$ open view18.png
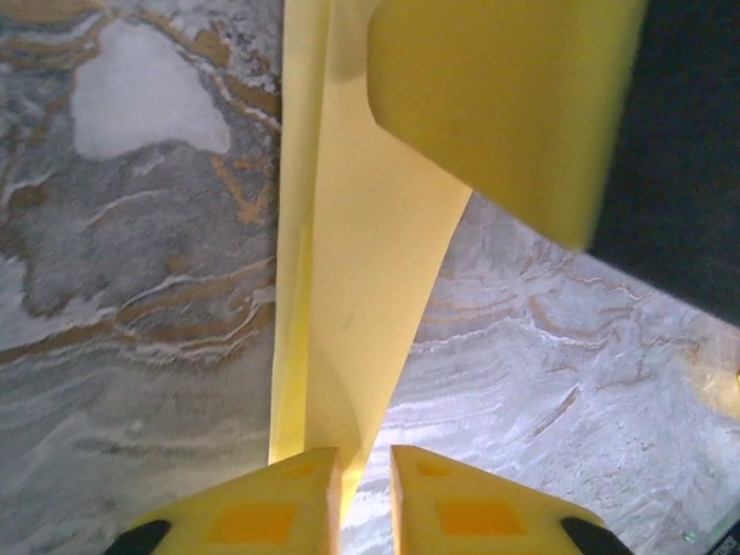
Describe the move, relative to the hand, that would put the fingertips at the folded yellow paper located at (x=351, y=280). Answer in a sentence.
The gripper-frame move from the fingertips to the folded yellow paper located at (x=351, y=280) is 0.3 centimeters to the left, 3.4 centimeters up and 1.5 centimeters forward.
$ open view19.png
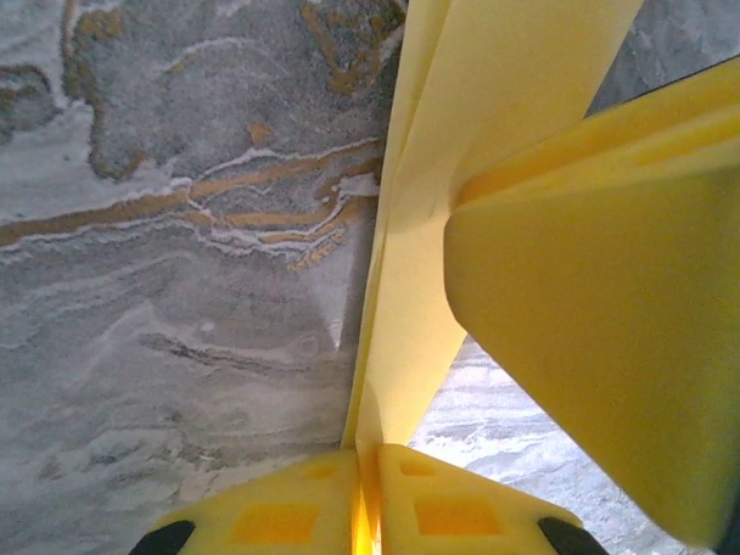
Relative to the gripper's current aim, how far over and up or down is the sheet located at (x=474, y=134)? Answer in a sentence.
The end effector points straight at the sheet located at (x=474, y=134) after shifting 1.8 centimeters to the right and 6.1 centimeters up.
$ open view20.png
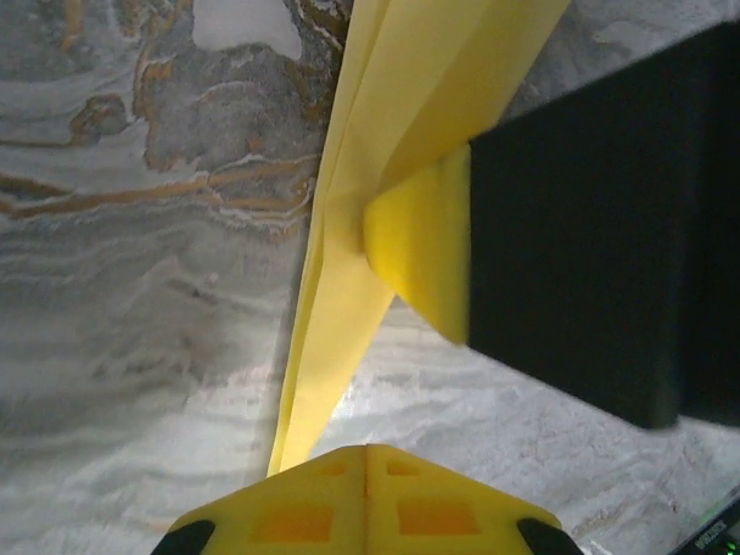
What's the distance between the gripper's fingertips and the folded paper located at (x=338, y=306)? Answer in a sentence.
Measured at the fingertips, my distance to the folded paper located at (x=338, y=306) is 4.0 centimeters.
